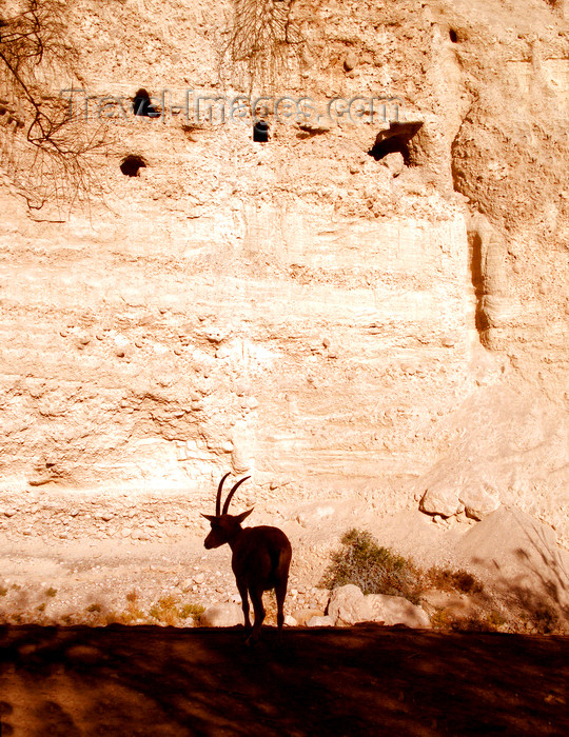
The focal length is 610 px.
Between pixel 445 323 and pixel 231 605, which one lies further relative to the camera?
pixel 445 323

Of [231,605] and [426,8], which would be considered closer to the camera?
[231,605]

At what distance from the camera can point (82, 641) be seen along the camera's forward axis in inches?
172

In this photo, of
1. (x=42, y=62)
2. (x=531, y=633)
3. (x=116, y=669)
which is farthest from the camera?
(x=42, y=62)

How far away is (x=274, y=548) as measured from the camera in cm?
445

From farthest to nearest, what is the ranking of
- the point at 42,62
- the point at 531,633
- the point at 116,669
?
the point at 42,62, the point at 531,633, the point at 116,669

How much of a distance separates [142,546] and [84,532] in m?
0.76

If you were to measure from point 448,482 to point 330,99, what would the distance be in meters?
5.75

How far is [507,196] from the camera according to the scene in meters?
9.41

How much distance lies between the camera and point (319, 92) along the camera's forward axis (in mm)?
8875

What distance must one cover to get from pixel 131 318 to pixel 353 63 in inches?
194

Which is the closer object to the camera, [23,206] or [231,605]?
[231,605]

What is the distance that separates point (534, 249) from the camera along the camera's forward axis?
938 centimetres

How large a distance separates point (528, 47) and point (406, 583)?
8.27m

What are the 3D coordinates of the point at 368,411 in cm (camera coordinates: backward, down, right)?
(-877, 61, 120)

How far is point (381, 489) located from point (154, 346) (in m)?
3.71

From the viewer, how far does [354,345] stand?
29.0 feet

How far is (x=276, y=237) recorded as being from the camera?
8734 mm

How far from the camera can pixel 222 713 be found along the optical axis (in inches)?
131

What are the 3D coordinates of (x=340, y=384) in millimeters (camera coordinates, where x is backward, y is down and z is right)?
(-8758, 235, 809)

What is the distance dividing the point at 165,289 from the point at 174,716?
6019 mm

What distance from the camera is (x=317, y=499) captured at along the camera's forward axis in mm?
8398

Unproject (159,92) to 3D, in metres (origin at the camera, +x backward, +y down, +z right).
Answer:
(-8.39, -3.80, -1.72)
